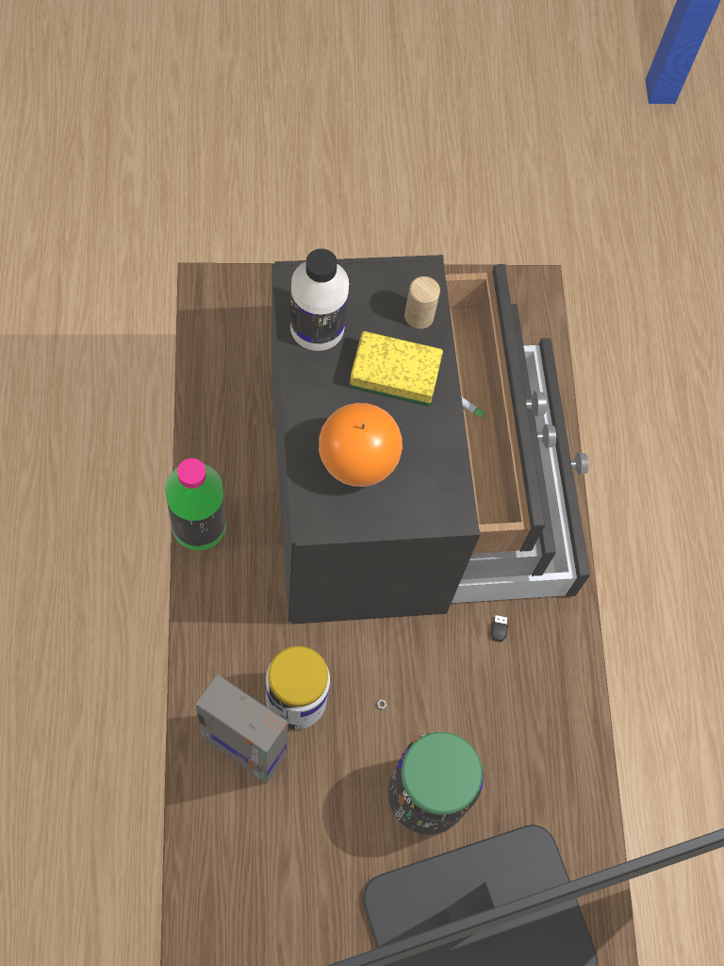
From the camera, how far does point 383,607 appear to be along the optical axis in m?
1.453

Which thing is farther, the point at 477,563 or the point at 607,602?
the point at 607,602

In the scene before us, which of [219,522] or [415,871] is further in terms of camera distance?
[219,522]

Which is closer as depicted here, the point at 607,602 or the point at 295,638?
the point at 295,638

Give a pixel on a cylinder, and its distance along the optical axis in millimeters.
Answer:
(421, 302), 1296 millimeters

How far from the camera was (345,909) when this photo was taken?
1.365 meters

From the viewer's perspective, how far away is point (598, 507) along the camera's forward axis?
2.298m

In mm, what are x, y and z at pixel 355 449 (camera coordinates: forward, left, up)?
(1209, 6, 32)

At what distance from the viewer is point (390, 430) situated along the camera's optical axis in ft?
4.014

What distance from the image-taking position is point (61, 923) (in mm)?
1967

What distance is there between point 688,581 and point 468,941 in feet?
3.481

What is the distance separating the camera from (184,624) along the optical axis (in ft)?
4.838

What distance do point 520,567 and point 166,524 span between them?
977mm

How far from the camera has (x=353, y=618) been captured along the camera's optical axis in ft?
4.869

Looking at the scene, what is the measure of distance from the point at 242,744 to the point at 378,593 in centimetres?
22.7

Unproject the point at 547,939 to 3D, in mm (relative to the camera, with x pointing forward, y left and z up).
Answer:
(1357, -196, -482)

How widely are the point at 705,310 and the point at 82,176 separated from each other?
4.058 ft

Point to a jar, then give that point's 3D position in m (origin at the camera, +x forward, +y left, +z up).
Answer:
[298, 686], at (1.337, 0.066, -0.212)

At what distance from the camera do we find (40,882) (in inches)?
78.27
